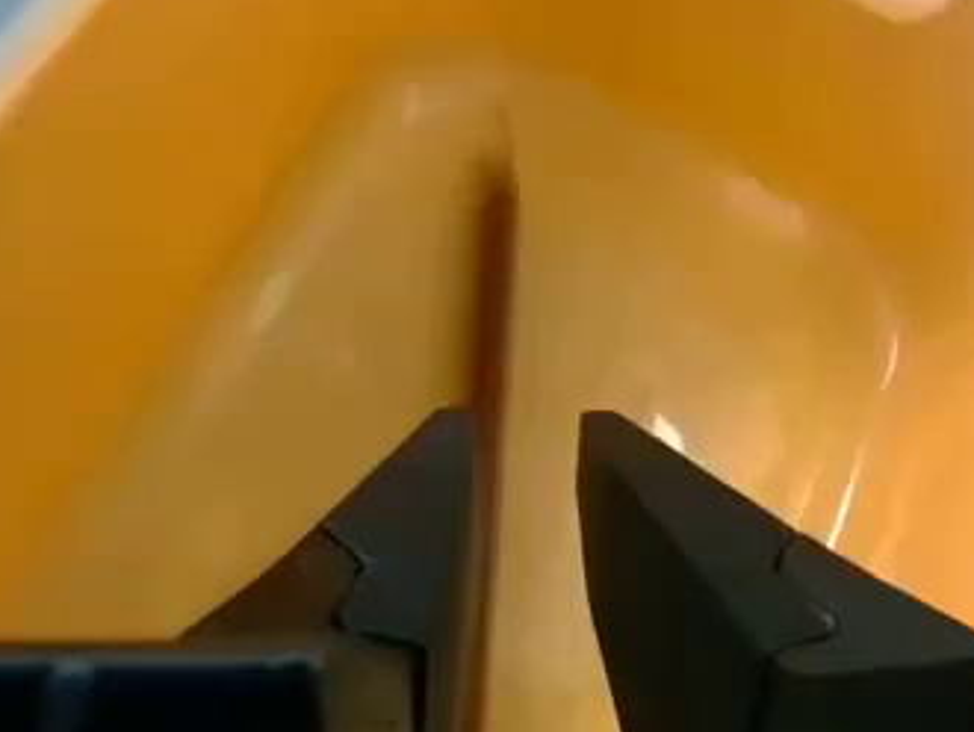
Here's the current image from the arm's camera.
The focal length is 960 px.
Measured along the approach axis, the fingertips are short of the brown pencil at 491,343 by 0.065m.
